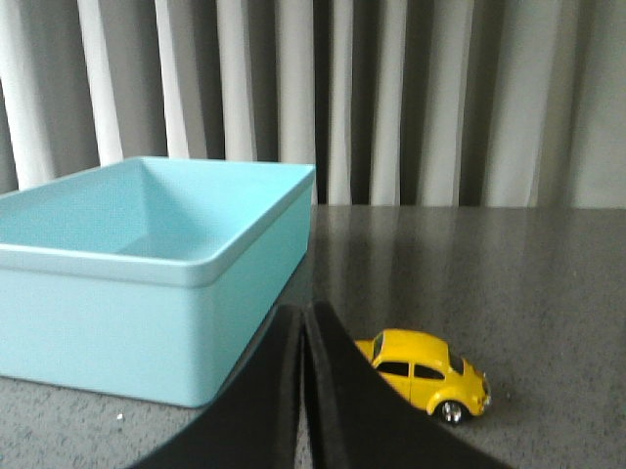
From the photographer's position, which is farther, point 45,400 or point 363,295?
point 363,295

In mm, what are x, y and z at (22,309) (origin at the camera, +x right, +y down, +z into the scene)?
(-187, 62, 310)

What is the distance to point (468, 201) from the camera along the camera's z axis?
79.8 cm

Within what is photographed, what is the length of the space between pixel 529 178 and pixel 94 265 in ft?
2.174

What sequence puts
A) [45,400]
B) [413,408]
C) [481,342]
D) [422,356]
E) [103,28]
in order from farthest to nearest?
[103,28], [481,342], [45,400], [422,356], [413,408]

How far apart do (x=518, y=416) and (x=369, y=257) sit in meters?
0.279

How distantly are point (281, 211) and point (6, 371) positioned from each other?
9.26 inches

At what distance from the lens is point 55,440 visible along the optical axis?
28.7cm

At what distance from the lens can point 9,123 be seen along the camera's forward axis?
775 millimetres

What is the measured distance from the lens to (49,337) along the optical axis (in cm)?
31.5

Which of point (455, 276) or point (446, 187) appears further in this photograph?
point (446, 187)

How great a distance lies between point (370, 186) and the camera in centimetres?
79.9

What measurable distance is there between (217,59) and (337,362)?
75.5cm

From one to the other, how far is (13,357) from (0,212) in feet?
0.489

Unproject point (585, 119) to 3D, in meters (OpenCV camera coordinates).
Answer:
(0.407, -0.140, 0.725)

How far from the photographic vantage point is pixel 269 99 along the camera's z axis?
0.779 m

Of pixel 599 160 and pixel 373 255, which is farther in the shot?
pixel 599 160

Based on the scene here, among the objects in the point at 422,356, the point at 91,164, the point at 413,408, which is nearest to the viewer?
the point at 413,408

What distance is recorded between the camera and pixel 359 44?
0.732 meters

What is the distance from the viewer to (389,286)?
1.595ft

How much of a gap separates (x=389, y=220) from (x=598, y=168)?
0.341m

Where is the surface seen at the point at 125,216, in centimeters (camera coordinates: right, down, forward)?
(-22.8, 0.4, 58.4)

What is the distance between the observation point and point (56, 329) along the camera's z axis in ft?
1.022
